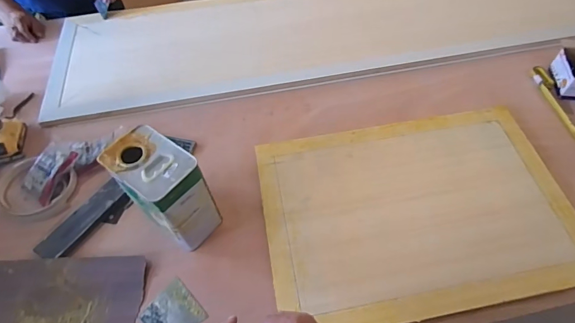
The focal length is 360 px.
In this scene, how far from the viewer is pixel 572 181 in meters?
0.844

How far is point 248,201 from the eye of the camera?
85.2cm

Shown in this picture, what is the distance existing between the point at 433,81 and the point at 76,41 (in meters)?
1.084

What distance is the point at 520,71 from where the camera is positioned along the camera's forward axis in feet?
3.377

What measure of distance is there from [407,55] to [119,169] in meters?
1.144

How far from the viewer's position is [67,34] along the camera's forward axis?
1168 millimetres

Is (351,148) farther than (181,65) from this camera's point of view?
No

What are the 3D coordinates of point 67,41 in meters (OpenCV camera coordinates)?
(-0.670, -0.369, 1.160)

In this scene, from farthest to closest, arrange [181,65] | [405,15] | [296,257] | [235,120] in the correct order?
[405,15], [181,65], [235,120], [296,257]

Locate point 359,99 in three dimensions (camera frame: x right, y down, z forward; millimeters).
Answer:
(195, -168, 968)

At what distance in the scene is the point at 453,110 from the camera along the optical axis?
994mm

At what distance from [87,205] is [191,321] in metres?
0.365

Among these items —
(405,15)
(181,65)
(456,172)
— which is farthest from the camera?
(405,15)

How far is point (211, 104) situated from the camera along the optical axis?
1018mm

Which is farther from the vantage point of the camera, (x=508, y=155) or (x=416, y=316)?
(x=508, y=155)

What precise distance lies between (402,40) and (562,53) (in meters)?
0.542

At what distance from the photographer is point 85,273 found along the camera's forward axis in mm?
770

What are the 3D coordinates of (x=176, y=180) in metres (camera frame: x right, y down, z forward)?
(-0.190, 0.033, 0.638)

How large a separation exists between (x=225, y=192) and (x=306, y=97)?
33.7 centimetres

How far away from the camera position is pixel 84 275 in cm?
76.8

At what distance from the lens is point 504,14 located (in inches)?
50.74

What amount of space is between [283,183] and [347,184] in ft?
0.483

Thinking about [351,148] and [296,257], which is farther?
[351,148]
